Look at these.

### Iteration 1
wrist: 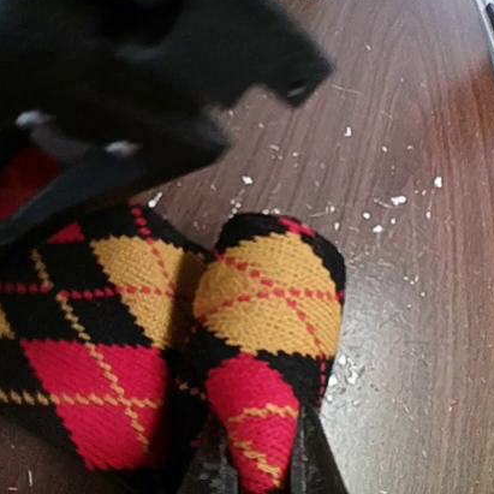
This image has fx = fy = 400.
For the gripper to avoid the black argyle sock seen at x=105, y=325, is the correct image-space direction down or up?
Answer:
down
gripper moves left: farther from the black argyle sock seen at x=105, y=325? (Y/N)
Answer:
N

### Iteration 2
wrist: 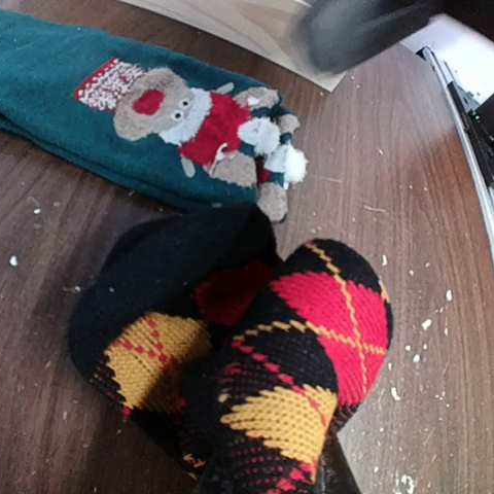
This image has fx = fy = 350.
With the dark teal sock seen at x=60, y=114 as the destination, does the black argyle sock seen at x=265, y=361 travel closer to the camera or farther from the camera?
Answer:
farther
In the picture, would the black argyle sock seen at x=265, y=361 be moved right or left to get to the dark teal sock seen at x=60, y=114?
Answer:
left
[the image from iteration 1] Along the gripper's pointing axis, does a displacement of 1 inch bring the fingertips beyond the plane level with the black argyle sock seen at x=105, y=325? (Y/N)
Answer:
Y
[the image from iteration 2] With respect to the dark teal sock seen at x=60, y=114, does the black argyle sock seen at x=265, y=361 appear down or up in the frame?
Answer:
down
